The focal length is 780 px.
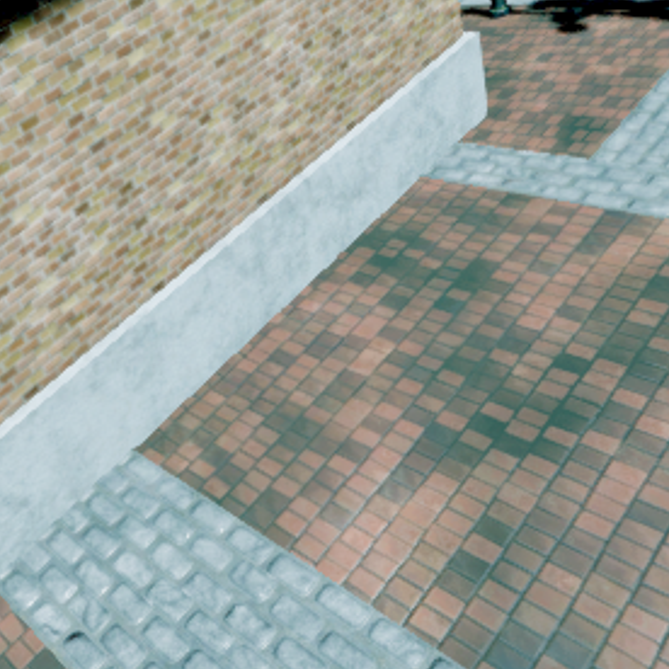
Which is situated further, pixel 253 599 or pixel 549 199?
pixel 549 199

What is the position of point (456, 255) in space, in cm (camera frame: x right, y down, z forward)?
(91, -65, 645)

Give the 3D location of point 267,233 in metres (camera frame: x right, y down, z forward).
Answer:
(-0.54, -0.79, 5.95)

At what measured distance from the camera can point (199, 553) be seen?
15.5ft

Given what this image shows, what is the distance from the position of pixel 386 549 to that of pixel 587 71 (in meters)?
5.76

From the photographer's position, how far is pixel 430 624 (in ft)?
14.0

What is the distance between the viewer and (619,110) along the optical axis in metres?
7.59

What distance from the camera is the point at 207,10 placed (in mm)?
4959

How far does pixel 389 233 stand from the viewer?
22.5ft

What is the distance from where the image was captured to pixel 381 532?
185 inches

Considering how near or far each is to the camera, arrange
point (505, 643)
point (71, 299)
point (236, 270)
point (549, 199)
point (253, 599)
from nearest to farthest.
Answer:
point (505, 643) → point (253, 599) → point (71, 299) → point (236, 270) → point (549, 199)

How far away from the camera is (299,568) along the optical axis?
180 inches

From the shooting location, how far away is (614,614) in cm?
418

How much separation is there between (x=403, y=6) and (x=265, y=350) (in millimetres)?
3187

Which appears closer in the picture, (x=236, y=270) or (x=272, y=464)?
(x=272, y=464)

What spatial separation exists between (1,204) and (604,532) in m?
3.72

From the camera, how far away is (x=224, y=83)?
527cm

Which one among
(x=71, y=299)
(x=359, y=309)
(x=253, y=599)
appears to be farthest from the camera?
(x=359, y=309)

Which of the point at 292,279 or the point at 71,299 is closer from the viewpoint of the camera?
the point at 71,299

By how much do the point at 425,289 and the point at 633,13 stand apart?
16.3 ft

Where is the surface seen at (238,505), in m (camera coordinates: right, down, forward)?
(-0.64, 1.06, 4.99)

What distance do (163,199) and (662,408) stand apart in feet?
10.8

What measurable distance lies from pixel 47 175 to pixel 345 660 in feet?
10.2
